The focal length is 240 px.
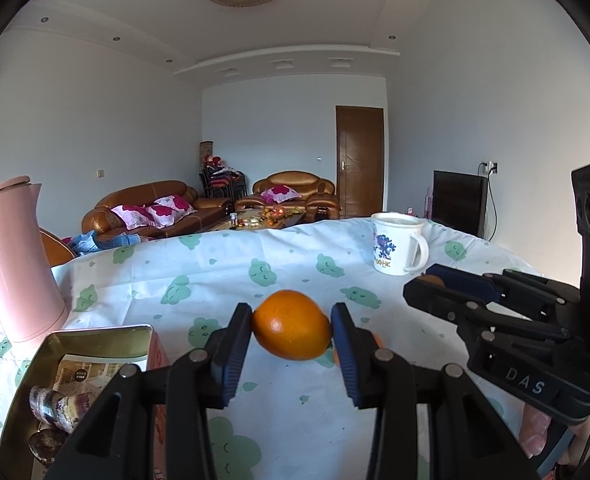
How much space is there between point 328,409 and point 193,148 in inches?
184.44

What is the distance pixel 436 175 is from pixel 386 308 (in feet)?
6.277

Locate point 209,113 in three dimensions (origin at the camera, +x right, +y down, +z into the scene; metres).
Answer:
(-1.697, -2.536, 4.122)

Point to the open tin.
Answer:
(89, 334)

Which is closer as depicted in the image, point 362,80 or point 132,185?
point 132,185

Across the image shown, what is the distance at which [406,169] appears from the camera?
3086mm

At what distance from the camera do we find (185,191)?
11.104 ft

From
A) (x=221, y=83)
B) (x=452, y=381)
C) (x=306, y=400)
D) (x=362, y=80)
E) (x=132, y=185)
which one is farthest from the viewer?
(x=221, y=83)

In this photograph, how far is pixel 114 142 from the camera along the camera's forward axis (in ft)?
7.144

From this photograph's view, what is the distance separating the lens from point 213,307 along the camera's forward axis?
12.13 inches

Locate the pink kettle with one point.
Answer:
(16, 255)

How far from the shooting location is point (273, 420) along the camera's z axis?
0.494 feet

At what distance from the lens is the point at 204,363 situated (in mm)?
70

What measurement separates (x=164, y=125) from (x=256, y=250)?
382.1cm

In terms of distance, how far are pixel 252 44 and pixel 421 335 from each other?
157.75 inches

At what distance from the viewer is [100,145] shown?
1972 millimetres

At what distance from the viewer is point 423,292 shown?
12.8 centimetres

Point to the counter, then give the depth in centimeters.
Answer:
(227, 267), 40.2 centimeters

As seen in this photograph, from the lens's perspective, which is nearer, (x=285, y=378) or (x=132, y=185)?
(x=285, y=378)

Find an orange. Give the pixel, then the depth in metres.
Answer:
[291,325], 0.103 metres

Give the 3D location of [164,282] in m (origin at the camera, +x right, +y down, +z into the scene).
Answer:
(-0.213, 0.067, 0.350)
